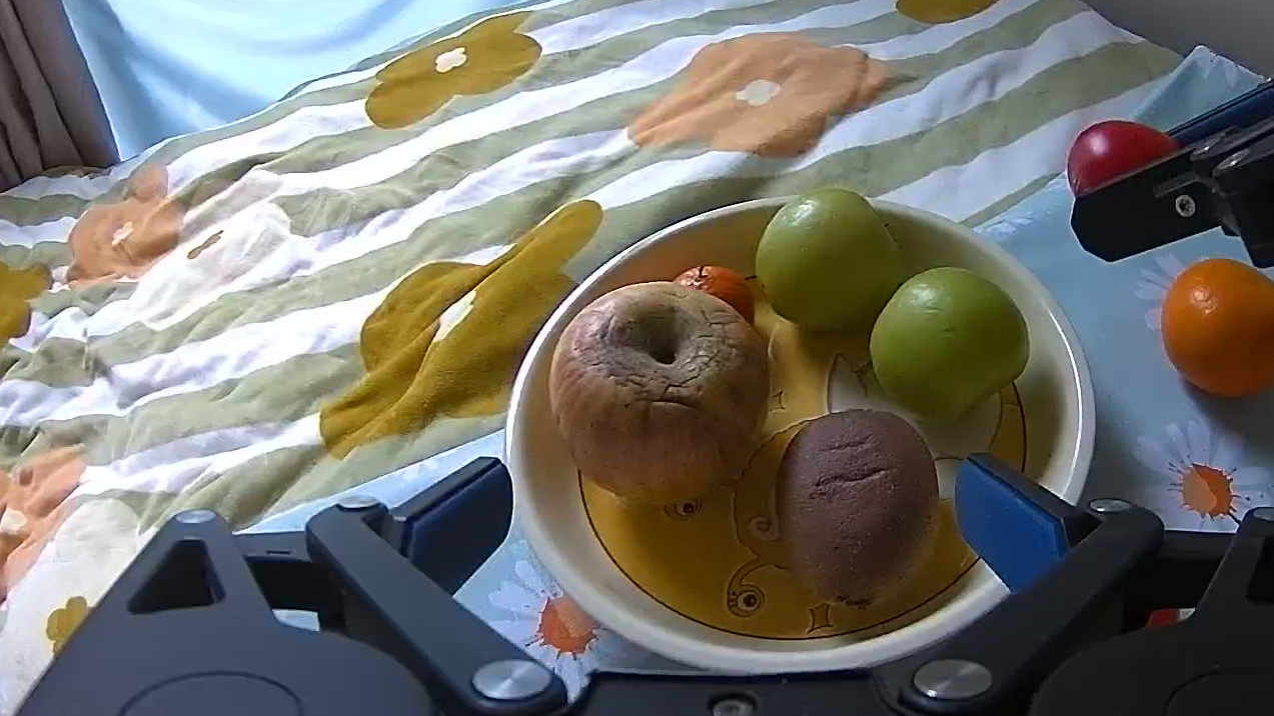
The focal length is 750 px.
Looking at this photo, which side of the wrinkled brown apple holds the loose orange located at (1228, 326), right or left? right
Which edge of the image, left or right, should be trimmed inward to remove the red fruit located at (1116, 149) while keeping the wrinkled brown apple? right
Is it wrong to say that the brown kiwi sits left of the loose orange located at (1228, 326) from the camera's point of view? no
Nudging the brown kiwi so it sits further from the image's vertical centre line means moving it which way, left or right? right
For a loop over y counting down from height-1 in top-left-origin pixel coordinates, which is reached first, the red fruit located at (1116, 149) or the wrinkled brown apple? the wrinkled brown apple
